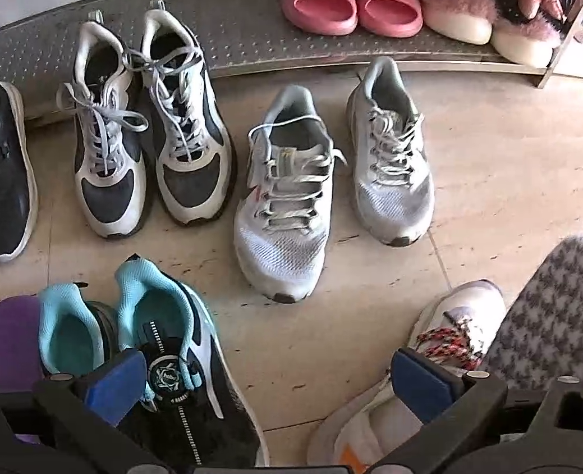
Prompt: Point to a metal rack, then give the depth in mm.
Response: (542, 67), 574 millimeters

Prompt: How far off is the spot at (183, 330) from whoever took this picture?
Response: 322 millimeters

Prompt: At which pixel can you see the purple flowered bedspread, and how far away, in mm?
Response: not in view

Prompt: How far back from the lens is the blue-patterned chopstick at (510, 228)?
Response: no blue-patterned chopstick in this image

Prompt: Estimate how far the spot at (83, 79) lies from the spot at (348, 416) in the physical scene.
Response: 449 millimeters

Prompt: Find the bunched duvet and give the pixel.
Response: not in frame

